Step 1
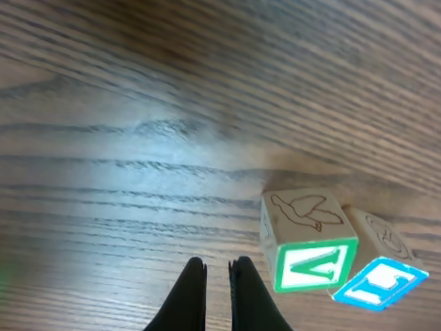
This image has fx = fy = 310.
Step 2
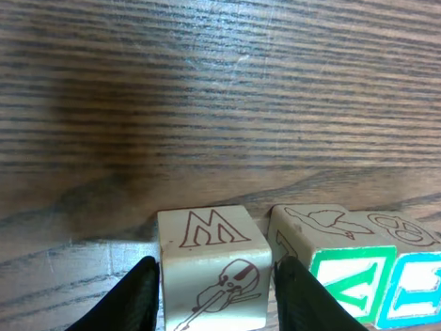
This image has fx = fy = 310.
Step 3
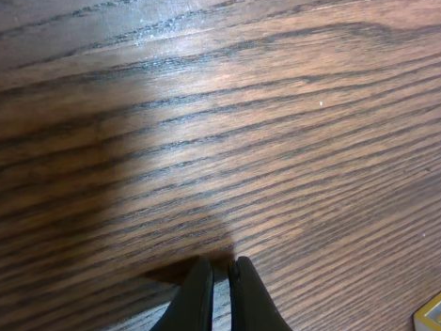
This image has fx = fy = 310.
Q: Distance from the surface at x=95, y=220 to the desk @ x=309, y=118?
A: roughly 7.2 centimetres
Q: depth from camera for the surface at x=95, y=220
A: roughly 8.1 centimetres
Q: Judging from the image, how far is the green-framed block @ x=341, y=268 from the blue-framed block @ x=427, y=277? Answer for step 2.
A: roughly 3.4 centimetres
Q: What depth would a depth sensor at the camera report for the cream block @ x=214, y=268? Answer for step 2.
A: roughly 8.0 centimetres
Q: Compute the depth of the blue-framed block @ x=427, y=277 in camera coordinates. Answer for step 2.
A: roughly 10.1 centimetres
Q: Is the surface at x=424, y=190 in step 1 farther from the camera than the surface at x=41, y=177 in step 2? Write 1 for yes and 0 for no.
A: 1
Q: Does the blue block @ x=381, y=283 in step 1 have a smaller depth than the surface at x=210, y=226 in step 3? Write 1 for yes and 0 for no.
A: 0
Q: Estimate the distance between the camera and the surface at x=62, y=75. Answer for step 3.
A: roughly 7.1 centimetres
